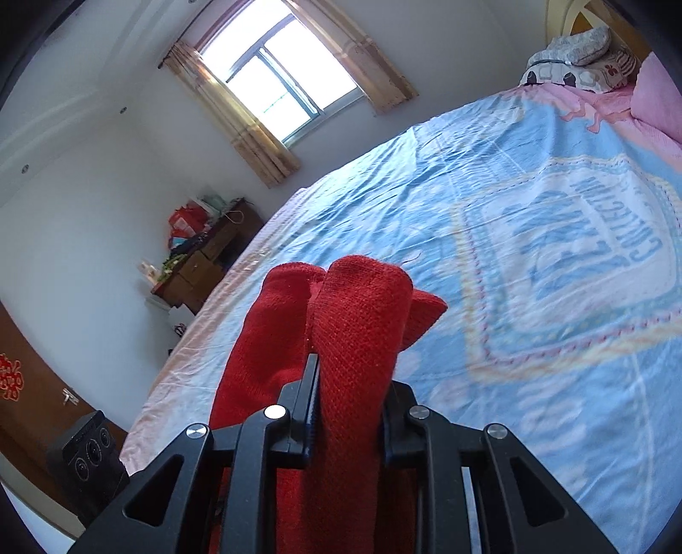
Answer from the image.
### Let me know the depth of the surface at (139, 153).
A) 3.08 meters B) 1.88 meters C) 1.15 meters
B) 1.88 meters

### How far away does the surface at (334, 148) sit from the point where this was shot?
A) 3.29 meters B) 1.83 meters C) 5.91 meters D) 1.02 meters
B) 1.83 meters

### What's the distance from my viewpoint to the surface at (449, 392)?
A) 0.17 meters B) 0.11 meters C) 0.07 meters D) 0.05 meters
A) 0.17 meters

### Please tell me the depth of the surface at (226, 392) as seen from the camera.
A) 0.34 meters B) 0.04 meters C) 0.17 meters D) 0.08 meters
C) 0.17 meters

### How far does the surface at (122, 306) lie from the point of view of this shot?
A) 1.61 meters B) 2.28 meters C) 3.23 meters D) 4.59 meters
A) 1.61 meters

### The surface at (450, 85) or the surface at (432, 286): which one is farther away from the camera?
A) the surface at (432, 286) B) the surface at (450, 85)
B) the surface at (450, 85)

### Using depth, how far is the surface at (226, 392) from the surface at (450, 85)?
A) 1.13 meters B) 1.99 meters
B) 1.99 meters

